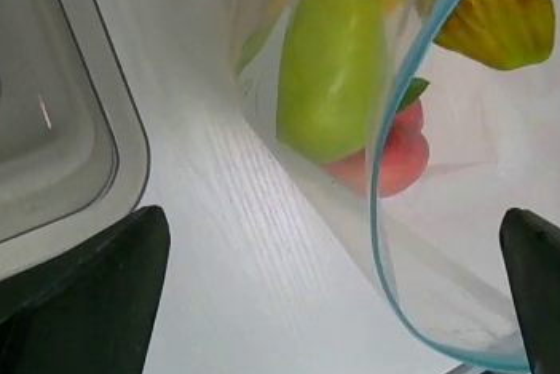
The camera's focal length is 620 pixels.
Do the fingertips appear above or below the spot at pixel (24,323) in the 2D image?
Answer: above
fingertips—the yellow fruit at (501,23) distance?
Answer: 13.3 cm
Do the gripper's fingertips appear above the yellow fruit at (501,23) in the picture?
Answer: no
